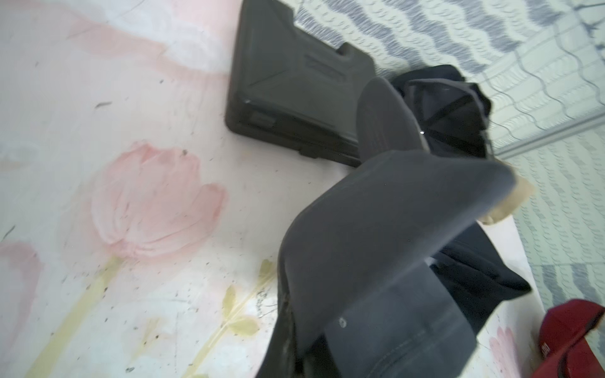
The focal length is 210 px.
Question: Does the spot at pixel x=538, y=87 appear deeper in the image than the spot at pixel x=486, y=363? Reply YES or NO.
Answer: YES

Question: Depth to the spot at pixel x=63, y=235, please. (Unit: centimetres)
Answer: 17

Question: From the camera, how far is the spot at pixel x=144, y=22, in centimetres?
Answer: 26

Question: Estimate the camera's range to the spot at pixel x=273, y=82. (Unit: centimetres)
Answer: 24

Question: If you stretched a string from the spot at pixel x=486, y=363 straight to the spot at pixel x=144, y=22, how long would it be, in centimetres?
Answer: 70

Question: Along the viewing direction, how far away is the spot at pixel x=299, y=183, in centimetres?
Answer: 30

